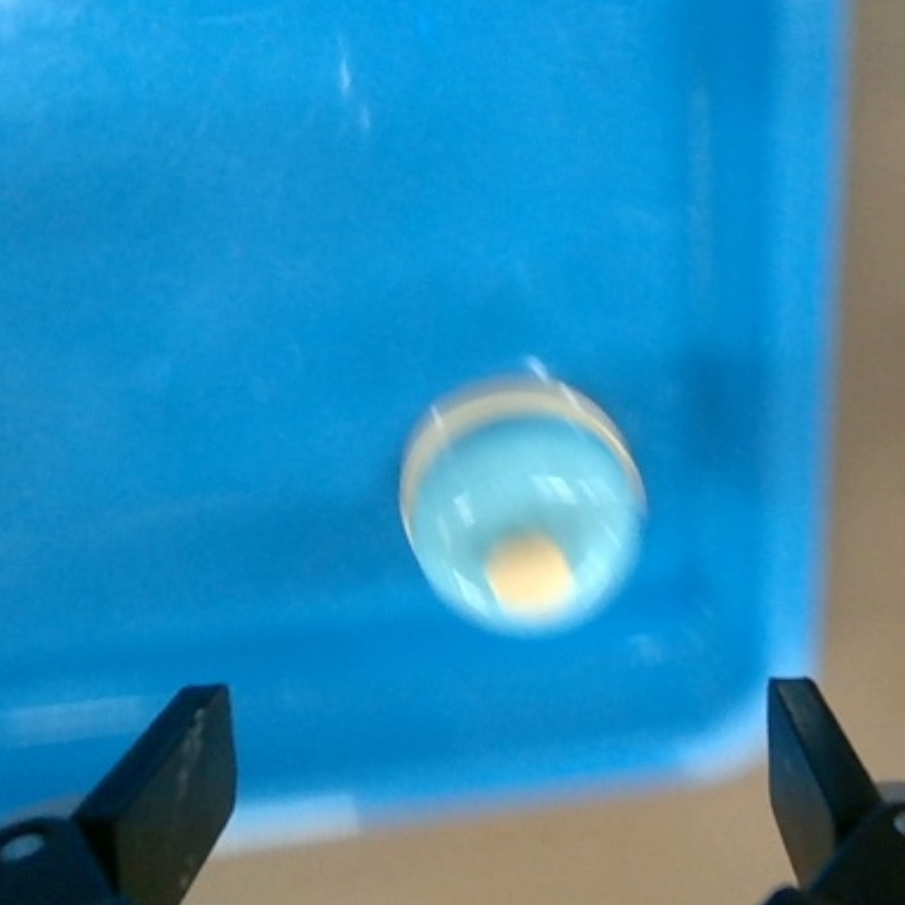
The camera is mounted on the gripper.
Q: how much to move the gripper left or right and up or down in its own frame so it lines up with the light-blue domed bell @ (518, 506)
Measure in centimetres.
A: Right 0.1 cm, up 2.0 cm
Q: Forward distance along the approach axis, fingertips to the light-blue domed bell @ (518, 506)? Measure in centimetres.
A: ~5.7 cm
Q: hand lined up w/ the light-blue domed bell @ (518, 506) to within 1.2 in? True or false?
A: True
